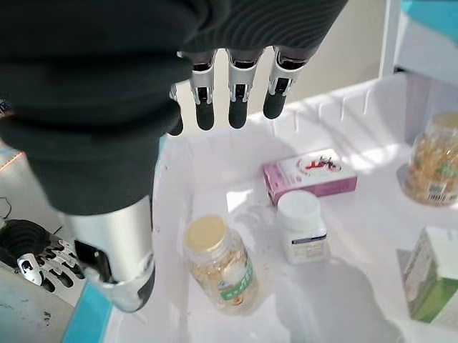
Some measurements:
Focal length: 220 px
The tan lid at [205, 234] is approximately 1.4 in in width.
The actual length of the white bottle at [301, 225] is close to 2.9 in.
The white bottle at [301, 225] is roughly 1.5 in across.
The distance of the tan lid at [205, 234] from the pink box at [318, 173] is about 7.5 in.
The nearer to the camera, of the pink box at [318, 173] and the tan lid at [205, 234], is the tan lid.
